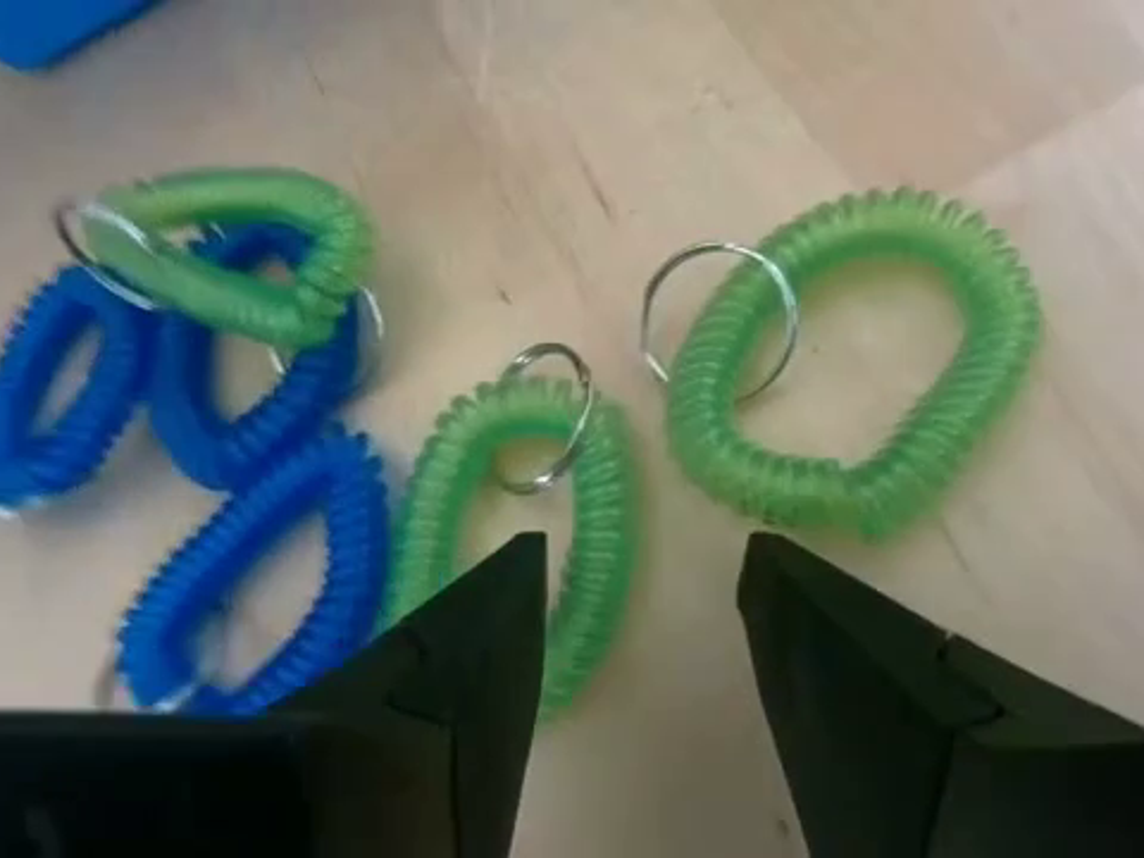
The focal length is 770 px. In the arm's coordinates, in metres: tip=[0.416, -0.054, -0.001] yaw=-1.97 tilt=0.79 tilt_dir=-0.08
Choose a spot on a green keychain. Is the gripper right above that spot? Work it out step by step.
Green keychain: at (601, 530)
Going straight down, the gripper lands at: (657, 578)
Error right in the image ≈ -0.007 m
Error up in the image ≈ 0.007 m
Image right, in the arm's axes = (cos(yaw), sin(yaw)) = (cos(-1.97), sin(-1.97)) = (-0.389, -0.921)
Image up, in the arm's axes = (-sin(yaw), cos(yaw)) = (0.921, -0.389)
Move = error right × image right + error up × image up = -0.007 × (-0.389, -0.921) + 0.007 × (0.921, -0.389) = (0.009, 0.004) m
Target = tip + move = (0.416, -0.054) + (0.009, 0.004) = (0.425, -0.050) m
Distance to move = √(0.009² + 0.004²) = 0.010 m
Lined up (within 0.02 m)? 0.010 < 0.02, so yes
